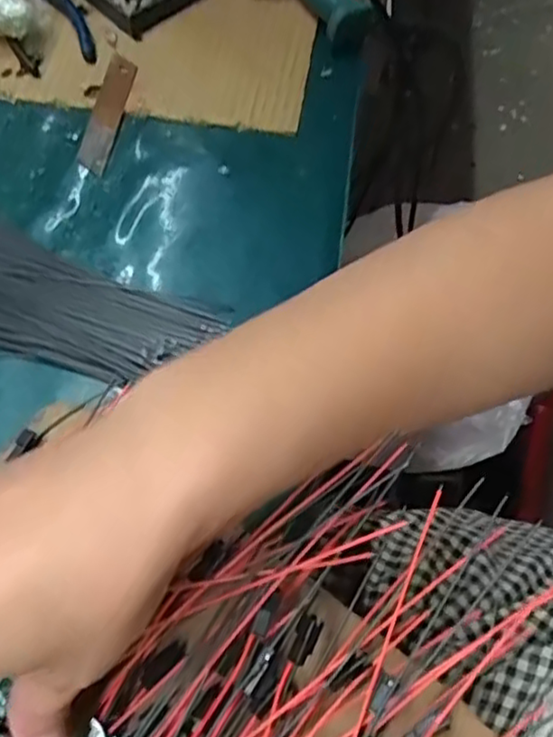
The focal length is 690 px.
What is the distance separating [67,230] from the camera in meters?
0.397

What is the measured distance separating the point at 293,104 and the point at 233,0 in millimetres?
113

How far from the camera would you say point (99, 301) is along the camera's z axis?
363mm

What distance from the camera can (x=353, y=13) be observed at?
444 mm

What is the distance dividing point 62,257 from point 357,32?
0.247m

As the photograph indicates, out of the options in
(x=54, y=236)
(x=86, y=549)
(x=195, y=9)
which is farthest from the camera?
(x=195, y=9)

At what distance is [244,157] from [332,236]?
0.077 meters

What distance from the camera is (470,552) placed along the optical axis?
41.5cm

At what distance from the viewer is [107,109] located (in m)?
0.437

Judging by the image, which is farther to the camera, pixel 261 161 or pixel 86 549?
pixel 261 161

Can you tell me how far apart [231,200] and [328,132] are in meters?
0.086

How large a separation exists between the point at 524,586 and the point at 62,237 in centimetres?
33.8

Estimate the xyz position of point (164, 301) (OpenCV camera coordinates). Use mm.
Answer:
(-59, -35, 364)

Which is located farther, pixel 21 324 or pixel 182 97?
pixel 182 97

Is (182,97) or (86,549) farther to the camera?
(182,97)

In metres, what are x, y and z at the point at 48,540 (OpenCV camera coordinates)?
(-0.065, 0.049, 0.196)

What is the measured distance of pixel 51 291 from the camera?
1.196 feet

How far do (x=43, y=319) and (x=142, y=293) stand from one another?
5.1cm

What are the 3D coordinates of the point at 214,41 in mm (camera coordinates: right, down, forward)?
(-42, -222, 475)

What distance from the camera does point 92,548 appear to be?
19.7 cm

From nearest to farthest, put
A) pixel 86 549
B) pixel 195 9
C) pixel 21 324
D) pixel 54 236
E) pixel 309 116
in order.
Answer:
pixel 86 549
pixel 21 324
pixel 54 236
pixel 309 116
pixel 195 9

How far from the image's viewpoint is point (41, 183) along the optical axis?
16.30 inches

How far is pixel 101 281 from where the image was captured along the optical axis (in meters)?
0.373
